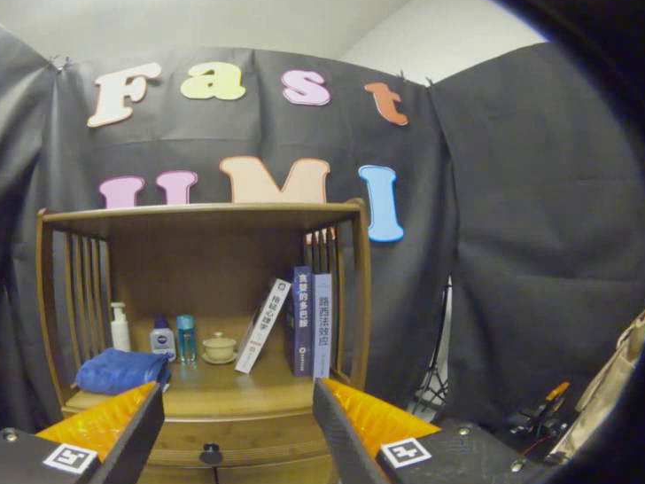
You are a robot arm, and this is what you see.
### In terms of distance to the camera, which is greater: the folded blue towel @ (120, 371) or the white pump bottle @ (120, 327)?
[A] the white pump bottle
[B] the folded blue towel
A

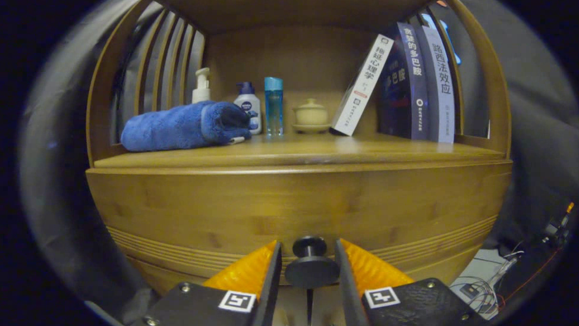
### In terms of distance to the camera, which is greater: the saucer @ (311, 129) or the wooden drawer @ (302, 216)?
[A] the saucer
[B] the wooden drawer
A

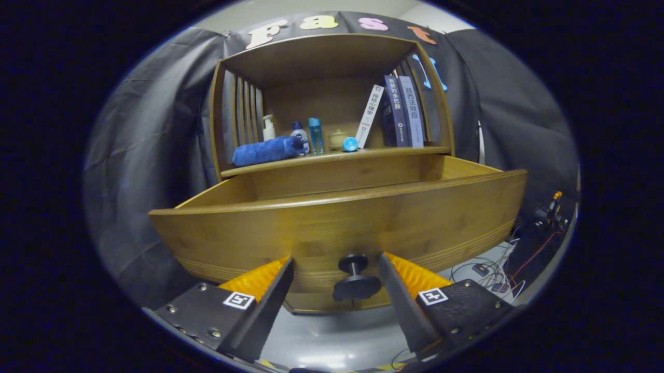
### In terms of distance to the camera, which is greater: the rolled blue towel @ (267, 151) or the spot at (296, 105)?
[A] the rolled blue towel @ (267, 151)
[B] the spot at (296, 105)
B

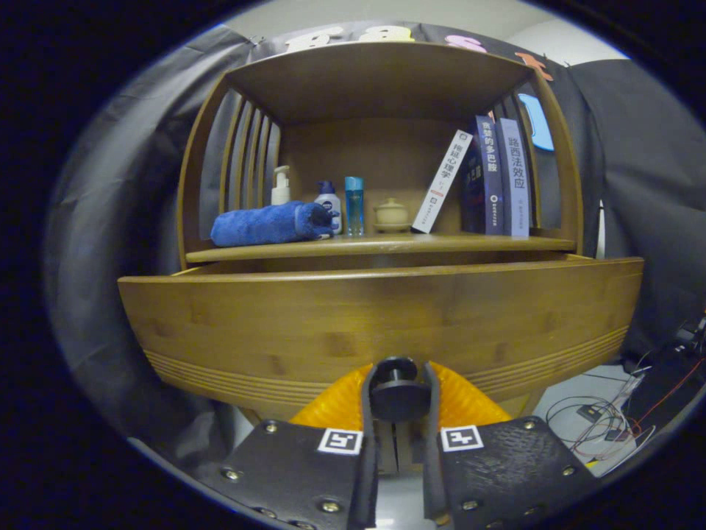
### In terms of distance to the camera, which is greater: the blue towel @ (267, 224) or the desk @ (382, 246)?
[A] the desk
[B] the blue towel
B

